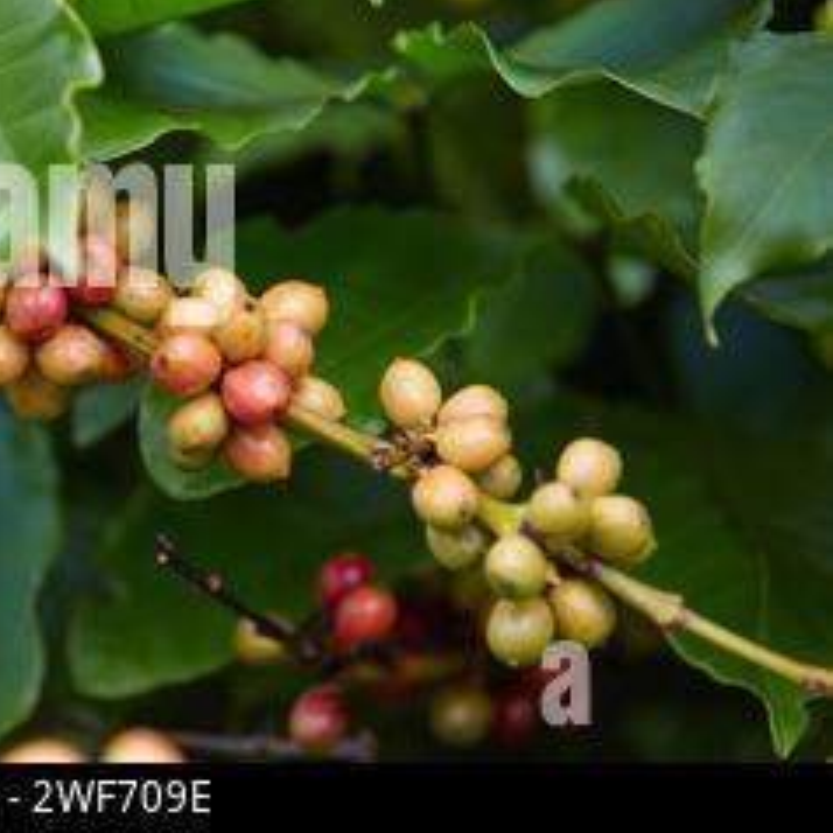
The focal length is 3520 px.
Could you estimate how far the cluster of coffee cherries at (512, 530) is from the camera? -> 55.8 centimetres
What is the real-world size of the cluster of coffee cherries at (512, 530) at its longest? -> 5.4 centimetres
